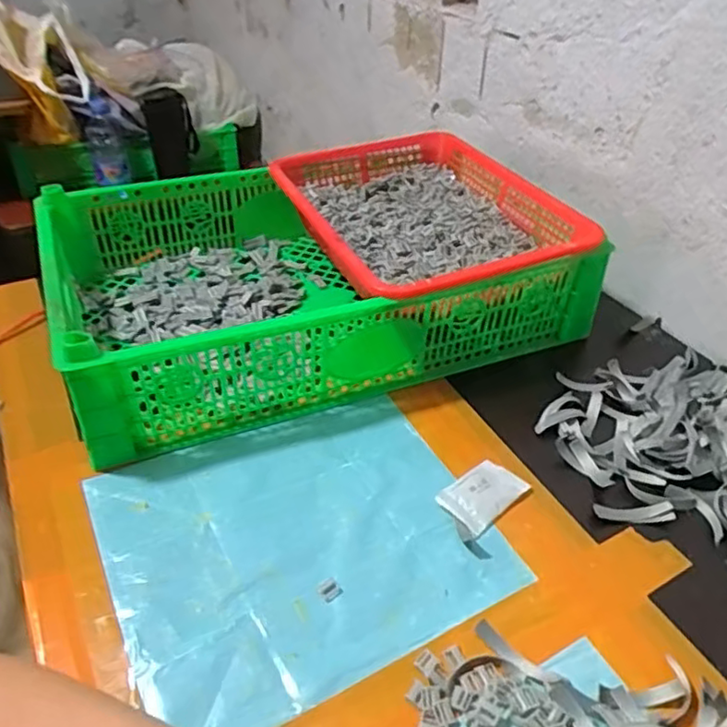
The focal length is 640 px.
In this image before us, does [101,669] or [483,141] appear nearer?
[101,669]

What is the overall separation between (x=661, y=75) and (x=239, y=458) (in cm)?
50.7

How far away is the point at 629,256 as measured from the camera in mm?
669

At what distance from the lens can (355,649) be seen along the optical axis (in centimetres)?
37.0

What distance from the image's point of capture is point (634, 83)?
0.61 m

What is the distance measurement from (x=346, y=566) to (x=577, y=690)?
151 mm

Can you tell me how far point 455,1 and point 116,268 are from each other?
1.861ft

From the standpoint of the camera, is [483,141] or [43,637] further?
[483,141]

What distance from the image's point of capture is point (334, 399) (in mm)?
547

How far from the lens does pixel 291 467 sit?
0.48m

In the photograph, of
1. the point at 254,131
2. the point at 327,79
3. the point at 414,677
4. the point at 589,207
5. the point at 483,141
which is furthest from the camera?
the point at 254,131

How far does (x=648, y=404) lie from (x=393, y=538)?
258mm

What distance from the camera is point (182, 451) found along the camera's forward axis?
0.49 meters

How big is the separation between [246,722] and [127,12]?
172.1 centimetres

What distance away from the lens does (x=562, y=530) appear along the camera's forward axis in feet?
1.46

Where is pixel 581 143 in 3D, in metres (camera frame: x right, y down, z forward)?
(0.236, -0.238, 0.688)

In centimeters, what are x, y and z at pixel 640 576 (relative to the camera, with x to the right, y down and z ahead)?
(18.3, 14.0, 42.0)

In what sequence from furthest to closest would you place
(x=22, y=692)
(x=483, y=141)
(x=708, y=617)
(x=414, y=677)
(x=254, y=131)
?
(x=254, y=131), (x=483, y=141), (x=708, y=617), (x=414, y=677), (x=22, y=692)

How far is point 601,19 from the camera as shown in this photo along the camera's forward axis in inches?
24.60

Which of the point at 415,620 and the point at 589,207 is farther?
the point at 589,207

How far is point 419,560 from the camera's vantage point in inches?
16.59

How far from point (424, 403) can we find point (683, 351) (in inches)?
10.53

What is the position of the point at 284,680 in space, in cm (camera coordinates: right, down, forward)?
(-4.4, 17.7, 35.6)
